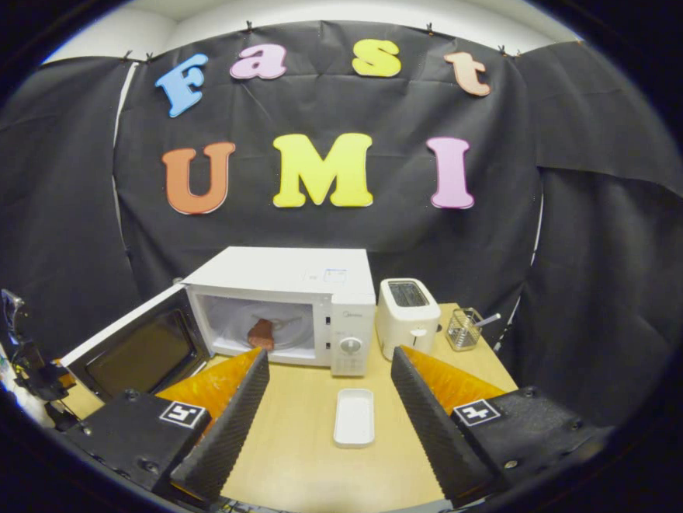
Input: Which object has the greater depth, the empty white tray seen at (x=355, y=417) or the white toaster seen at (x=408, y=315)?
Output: the white toaster
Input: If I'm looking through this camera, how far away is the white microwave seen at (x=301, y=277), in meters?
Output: 0.529 meters
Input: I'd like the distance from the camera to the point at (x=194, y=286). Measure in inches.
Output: 18.3 inches
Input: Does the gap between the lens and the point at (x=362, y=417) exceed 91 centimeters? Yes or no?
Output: no
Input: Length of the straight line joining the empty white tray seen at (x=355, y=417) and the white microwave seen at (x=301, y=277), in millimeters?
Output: 354 millimeters
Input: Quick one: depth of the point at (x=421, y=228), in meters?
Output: 0.879 meters
